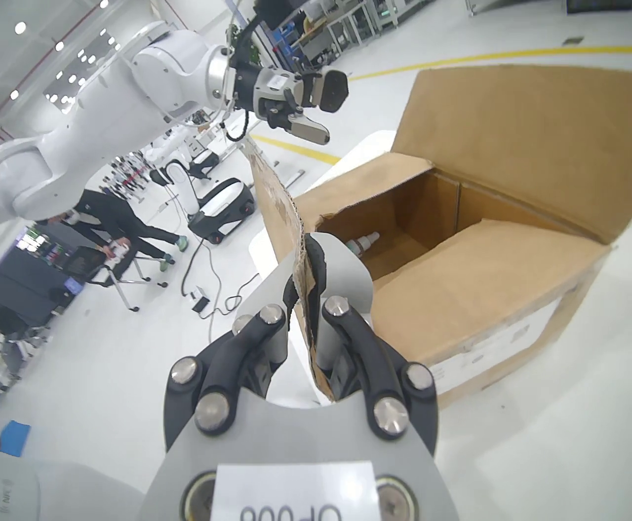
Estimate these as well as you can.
How much distance lies between the spot at [165, 329] and the small white-capped bottle located at [362, 242], point to point?
Answer: 2.06 meters
Depth reading at the small white-capped bottle located at [362, 242]?
Answer: 0.43 meters
How much is the distance from the spot at [473, 25] to the spot at [459, 24]?
Answer: 0.26 meters
distance camera the spot at [459, 24]
Answer: 2.42 meters
